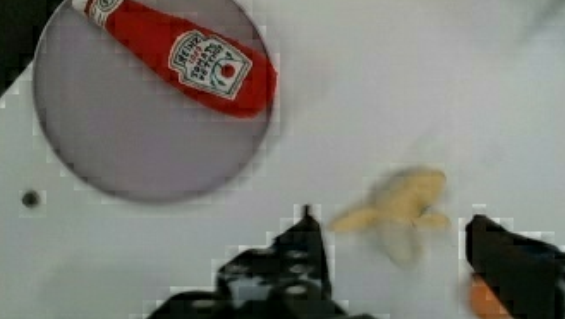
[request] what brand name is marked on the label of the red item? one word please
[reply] heinz
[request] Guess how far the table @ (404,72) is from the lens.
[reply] Approximately 22.2 in
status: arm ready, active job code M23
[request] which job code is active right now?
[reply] the active job code is M23.
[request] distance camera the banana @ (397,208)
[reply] Approximately 22.2 in
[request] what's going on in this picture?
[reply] a dark gripper is over a white surface with a peeled banana, a round greyish plate holding a ketchup bottle, and a bit of something orange at the edge.
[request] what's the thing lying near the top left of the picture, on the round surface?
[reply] it's a red heinz ketchup bottle.
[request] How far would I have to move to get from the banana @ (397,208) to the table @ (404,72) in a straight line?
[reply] Approximately 5.8 in
